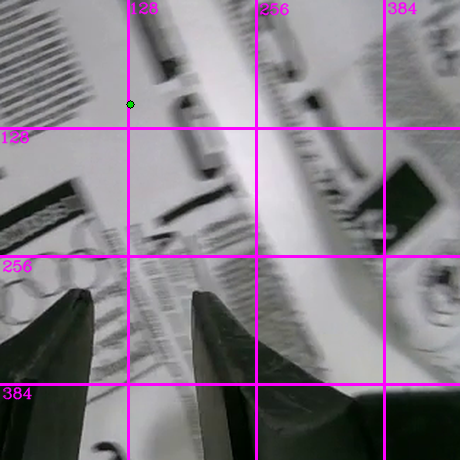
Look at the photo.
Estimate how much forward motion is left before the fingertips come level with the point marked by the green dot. Roughly 10.5 centimeters ahead of the tips.
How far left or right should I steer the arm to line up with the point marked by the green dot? Probably 0.7 centimeters left.
